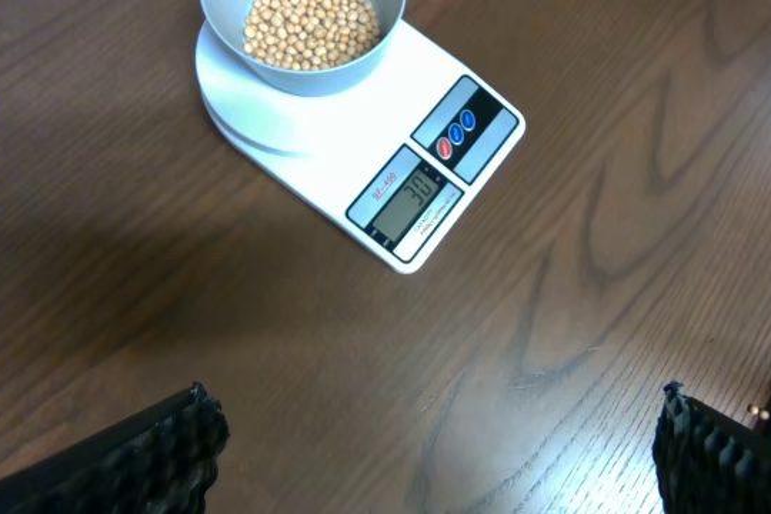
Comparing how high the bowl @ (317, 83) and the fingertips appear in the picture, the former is higher.
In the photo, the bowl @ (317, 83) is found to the left of the gripper.
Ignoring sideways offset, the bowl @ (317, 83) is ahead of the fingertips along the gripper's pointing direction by 22.3 cm.
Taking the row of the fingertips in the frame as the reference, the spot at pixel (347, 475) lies below it.
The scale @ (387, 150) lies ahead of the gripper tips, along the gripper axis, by 25.1 cm.
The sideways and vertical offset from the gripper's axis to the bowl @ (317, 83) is 7.5 cm left and 4.4 cm up.
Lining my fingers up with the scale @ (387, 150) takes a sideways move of 3.8 cm left.
